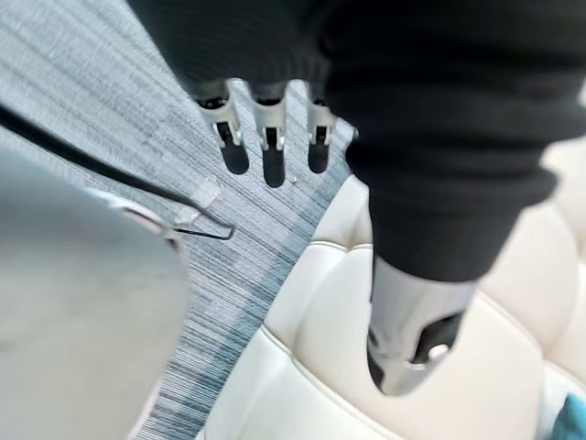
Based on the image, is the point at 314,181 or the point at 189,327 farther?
the point at 314,181

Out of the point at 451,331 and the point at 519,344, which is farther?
the point at 519,344

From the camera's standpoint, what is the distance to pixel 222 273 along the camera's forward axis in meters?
0.583

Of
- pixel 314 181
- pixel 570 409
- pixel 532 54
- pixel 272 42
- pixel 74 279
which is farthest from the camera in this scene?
pixel 314 181

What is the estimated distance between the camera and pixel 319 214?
694 mm

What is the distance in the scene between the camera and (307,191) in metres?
0.685

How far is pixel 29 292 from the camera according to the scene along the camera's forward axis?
14.4 centimetres

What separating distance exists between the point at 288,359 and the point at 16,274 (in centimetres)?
31.8

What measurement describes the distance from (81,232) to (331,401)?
11.79 inches

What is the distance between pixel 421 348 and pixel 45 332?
0.189m

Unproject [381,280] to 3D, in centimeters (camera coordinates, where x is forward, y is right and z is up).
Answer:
(7.2, 2.1, -1.4)

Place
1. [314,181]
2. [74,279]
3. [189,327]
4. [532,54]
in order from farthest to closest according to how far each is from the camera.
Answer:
[314,181] → [189,327] → [74,279] → [532,54]

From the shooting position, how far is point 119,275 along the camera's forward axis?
17.3 centimetres

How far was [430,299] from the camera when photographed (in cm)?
6.6

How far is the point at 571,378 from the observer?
43.2 centimetres

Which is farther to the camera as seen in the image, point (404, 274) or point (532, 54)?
point (404, 274)

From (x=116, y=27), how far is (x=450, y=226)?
2.320 ft

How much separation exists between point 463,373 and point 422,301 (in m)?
0.345

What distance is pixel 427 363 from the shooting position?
84mm

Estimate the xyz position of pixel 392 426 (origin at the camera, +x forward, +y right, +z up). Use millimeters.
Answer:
(292, 96, -208)

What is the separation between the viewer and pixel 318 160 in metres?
0.186

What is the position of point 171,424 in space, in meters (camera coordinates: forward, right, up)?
(0.521, -0.241, -0.369)

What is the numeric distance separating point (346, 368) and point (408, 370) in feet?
0.859
